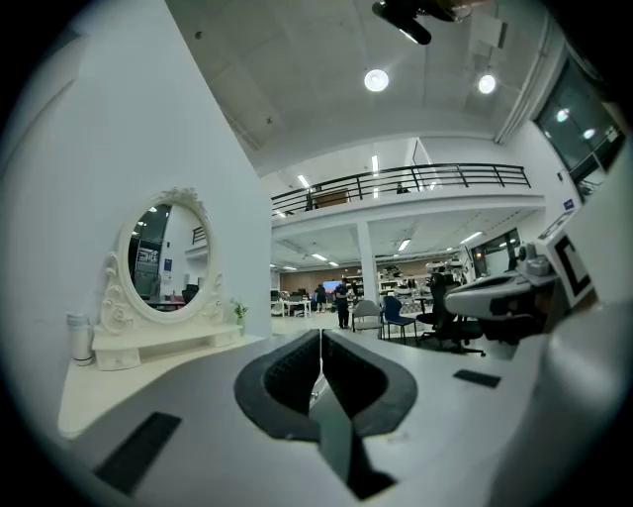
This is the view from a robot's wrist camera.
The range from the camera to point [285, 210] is 4.01 m.
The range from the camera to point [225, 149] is 0.90 m.
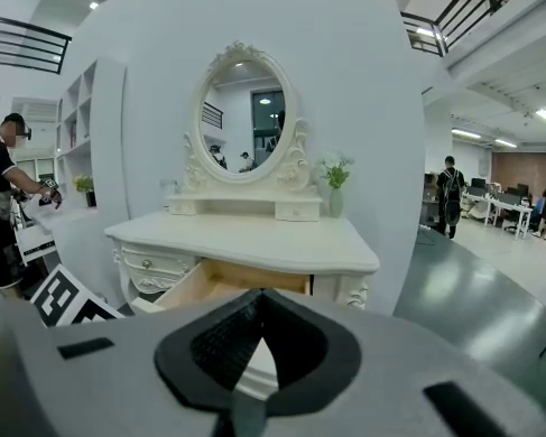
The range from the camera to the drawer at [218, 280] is 0.51 m.
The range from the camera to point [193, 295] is 0.42 m.
